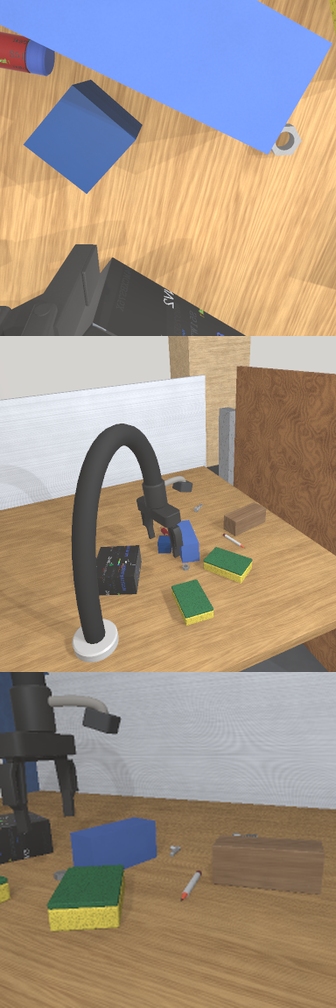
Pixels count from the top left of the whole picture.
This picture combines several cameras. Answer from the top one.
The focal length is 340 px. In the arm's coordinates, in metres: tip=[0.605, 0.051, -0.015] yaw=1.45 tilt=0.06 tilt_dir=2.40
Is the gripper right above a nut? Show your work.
Nut: pixel (291, 143)
Where the gripper would land: (207, 197)
Offset right in the picture ≈ 0.046 m
Offset up in the picture ≈ 0.034 m
Picture right, in the arm's axes = (cos(yaw), sin(yaw)) = (cos(1.45), sin(1.45)) = (0.121, 0.993)
Picture up, in the arm's axes = (-sin(yaw), cos(yaw)) = (-0.993, 0.121)
Move = offset right × picture right + offset up × picture up = 0.046 × (0.121, 0.993) + 0.034 × (-0.993, 0.121) = (-0.028, 0.050) m
New position = tip + move = (0.605, 0.051) + (-0.028, 0.050) = (0.577, 0.101) m
Distance to move = √((-0.028)² + 0.050²) = 0.057 m
Lined up (within 0.02 m)? 0.057 ≥ 0.02, so no
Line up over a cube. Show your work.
Cube: pixel (84, 134)
Where the gripper would land: (207, 197)
Offset right in the picture ≈ -0.059 m
Offset up in the picture ≈ 0.047 m
Picture right, in the arm's axes = (cos(yaw), sin(yaw)) = (cos(1.45), sin(1.45)) = (0.121, 0.993)
Picture up, in the arm's axes = (-sin(yaw), cos(yaw)) = (-0.993, 0.121)
Move = offset right × picture right + offset up × picture up = -0.059 × (0.121, 0.993) + 0.047 × (-0.993, 0.121) = (-0.054, -0.053) m
New position = tip + move = (0.605, 0.051) + (-0.054, -0.053) = (0.551, -0.002) m
Distance to move = √((-0.054)² + (-0.053)²) = 0.076 m
Lined up already (within 0.02 m)? 0.076 ≥ 0.02, so no
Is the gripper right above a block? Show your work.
Block: pixel (182, 54)
Where the gripper would land: (207, 197)
Offset right in the picture ≈ -0.015 m
Offset up in the picture ≈ 0.081 m
Picture right, in the arm's axes = (cos(yaw), sin(yaw)) = (cos(1.45), sin(1.45)) = (0.121, 0.993)
Picture up, in the arm's axes = (-sin(yaw), cos(yaw)) = (-0.993, 0.121)
Move = offset right × picture right + offset up × picture up = -0.015 × (0.121, 0.993) + 0.081 × (-0.993, 0.121) = (-0.082, -0.005) m
New position = tip + move = (0.605, 0.051) + (-0.082, -0.005) = (0.523, 0.046) m
Distance to move = √((-0.082)² + (-0.005)²) = 0.082 m
Lined up (within 0.02 m)? 0.082 ≥ 0.02, so no
